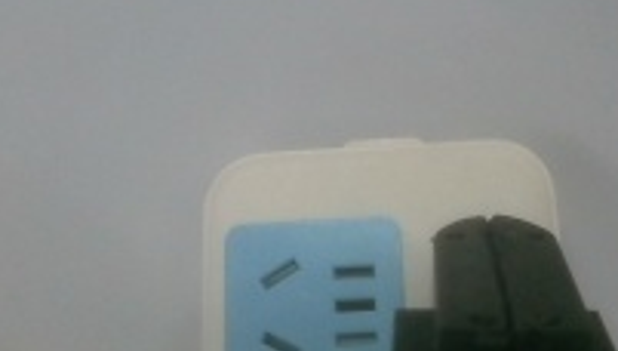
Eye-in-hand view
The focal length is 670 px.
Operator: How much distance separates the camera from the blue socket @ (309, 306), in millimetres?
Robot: 131 mm.
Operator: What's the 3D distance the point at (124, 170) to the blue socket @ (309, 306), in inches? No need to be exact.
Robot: 3 in.
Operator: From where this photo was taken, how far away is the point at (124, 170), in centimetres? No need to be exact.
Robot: 18 cm.
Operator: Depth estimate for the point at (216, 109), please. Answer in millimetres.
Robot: 177 mm.
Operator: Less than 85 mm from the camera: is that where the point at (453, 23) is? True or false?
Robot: False.
